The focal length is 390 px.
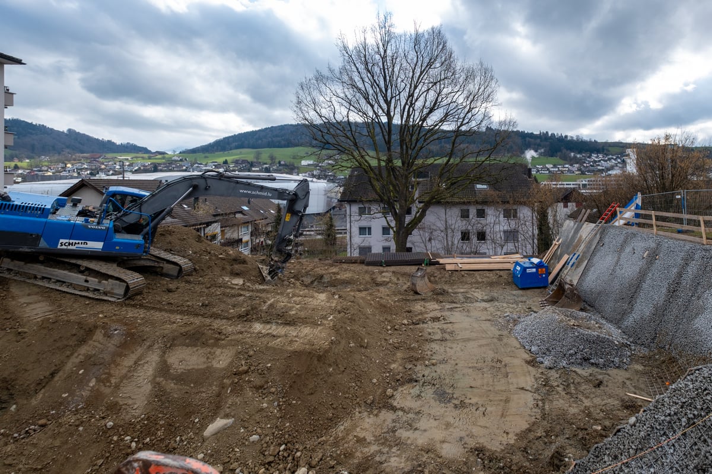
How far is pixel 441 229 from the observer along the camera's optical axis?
29.8 metres

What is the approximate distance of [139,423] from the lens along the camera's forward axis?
18.2 ft

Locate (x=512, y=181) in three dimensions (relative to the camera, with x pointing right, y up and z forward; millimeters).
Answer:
(13007, 4598, 32625)

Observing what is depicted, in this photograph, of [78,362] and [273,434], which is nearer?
[273,434]

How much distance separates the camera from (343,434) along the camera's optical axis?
5.59 meters

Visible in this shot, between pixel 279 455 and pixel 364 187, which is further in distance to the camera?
pixel 364 187

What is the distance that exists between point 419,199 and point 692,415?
19.5m

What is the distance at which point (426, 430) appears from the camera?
18.5 feet

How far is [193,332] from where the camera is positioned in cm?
712

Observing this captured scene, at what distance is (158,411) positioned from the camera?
574 centimetres

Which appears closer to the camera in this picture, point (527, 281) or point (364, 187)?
point (527, 281)

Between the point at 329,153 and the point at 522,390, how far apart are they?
57.9ft

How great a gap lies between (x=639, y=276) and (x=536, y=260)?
3882mm

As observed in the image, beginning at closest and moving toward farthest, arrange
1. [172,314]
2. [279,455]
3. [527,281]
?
[279,455] → [172,314] → [527,281]

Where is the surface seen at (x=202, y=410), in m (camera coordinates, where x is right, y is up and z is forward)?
(-2.26, -2.54, 5.77)

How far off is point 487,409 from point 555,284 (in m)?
8.38

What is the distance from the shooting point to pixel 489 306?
444 inches

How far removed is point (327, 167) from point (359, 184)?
9.47 metres

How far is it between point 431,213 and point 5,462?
89.6 feet

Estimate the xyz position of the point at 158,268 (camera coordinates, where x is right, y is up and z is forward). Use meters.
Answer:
(-5.17, -0.81, 10.28)

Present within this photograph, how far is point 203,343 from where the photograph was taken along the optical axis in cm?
693

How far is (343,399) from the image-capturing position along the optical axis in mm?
6293

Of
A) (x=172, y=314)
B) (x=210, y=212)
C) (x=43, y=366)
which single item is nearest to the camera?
(x=43, y=366)
